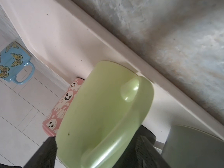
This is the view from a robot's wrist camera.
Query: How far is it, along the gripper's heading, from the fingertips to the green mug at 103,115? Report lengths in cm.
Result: ~2.8 cm
